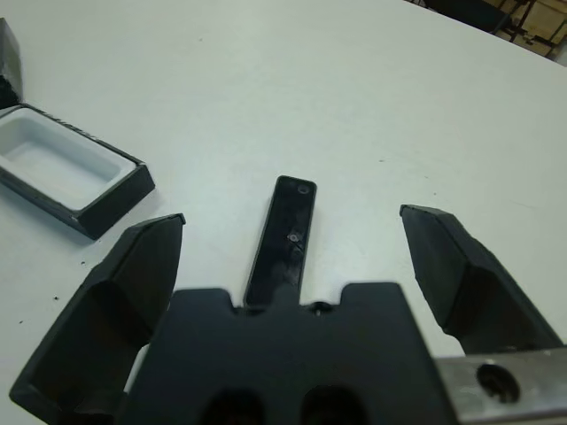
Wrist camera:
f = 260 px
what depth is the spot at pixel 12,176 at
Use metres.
~0.139 metres
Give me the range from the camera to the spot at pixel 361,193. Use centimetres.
~19.5 centimetres
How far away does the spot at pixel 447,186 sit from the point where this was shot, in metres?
~0.213 metres
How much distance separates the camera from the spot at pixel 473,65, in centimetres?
~35.5 centimetres
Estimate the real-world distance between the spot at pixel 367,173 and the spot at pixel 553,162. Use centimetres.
~20.9 centimetres
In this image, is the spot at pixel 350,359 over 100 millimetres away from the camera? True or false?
false
